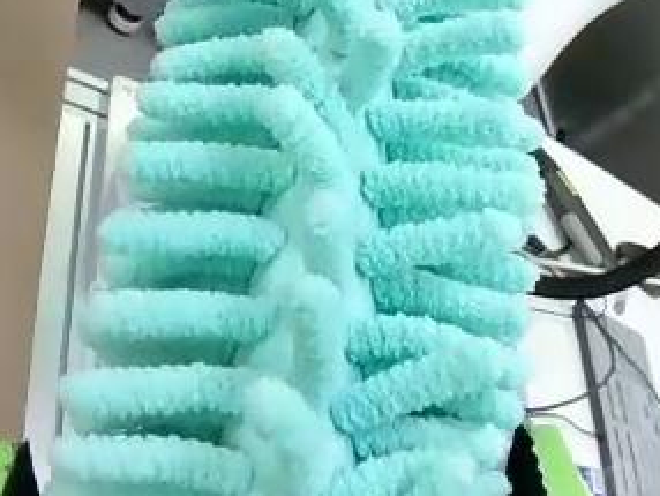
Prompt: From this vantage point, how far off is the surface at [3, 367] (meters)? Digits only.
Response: 0.454

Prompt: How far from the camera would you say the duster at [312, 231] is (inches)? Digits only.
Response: 4.6

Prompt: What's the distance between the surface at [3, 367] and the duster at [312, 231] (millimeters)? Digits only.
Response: 392

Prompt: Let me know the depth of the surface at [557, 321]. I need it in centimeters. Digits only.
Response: 85.6

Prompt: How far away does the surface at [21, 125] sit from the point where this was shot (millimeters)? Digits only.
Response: 565

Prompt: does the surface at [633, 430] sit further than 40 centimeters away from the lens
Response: Yes.

